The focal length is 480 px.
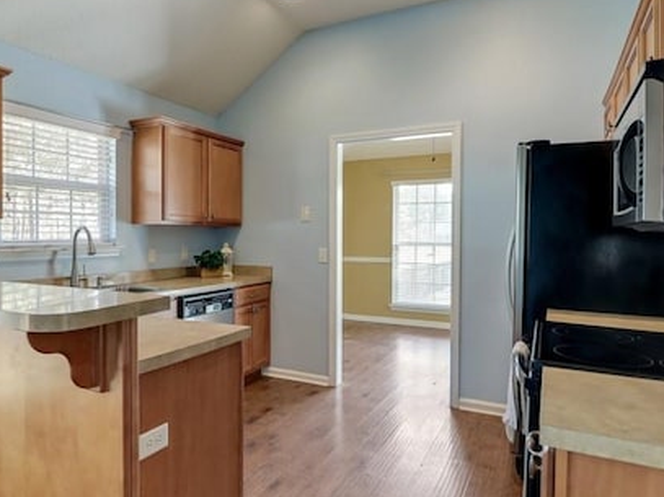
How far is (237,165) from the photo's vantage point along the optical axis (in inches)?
172

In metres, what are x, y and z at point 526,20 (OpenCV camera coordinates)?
(1.33, -1.59, 3.52)

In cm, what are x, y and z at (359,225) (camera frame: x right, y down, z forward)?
(39, -35, 746)

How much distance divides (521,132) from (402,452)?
231 centimetres

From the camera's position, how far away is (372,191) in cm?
736

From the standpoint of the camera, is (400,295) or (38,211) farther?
(400,295)

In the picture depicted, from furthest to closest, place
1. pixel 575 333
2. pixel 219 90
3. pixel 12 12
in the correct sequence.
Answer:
pixel 219 90
pixel 12 12
pixel 575 333

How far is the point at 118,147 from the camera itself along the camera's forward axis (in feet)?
11.6

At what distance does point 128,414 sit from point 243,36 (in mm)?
3336

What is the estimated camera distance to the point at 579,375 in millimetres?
1381

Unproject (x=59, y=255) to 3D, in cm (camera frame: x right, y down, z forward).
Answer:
(-188, 5, 309)

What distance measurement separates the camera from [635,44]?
2.23 meters

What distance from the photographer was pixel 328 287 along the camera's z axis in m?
4.12

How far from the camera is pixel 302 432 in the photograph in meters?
3.13

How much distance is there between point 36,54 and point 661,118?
3247 mm

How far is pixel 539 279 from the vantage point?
2.69 meters

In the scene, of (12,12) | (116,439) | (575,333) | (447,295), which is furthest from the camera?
(447,295)

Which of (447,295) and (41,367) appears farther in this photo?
(447,295)

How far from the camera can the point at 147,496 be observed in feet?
4.53

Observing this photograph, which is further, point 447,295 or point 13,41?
point 447,295

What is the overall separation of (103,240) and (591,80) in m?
3.58

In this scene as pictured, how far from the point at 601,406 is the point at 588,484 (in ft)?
0.66

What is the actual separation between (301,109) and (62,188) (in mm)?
2073
